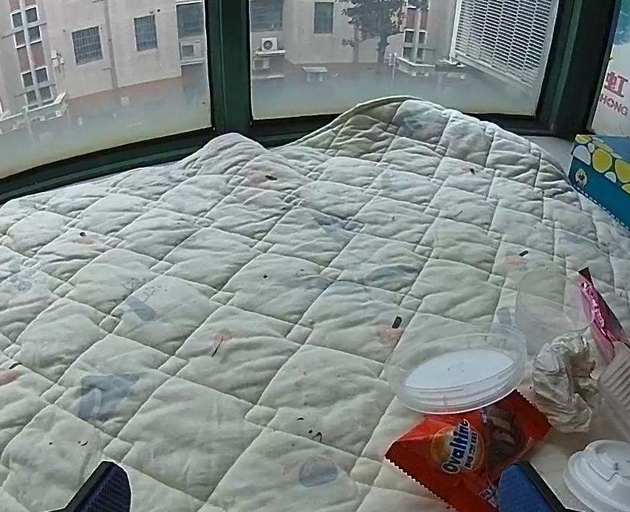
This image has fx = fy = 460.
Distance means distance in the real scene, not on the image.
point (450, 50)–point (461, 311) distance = 53 centimeters
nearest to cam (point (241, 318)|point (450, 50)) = point (241, 318)
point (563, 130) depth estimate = 79 centimeters
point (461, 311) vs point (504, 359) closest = point (504, 359)
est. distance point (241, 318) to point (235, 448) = 12 centimeters
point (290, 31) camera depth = 60 centimeters
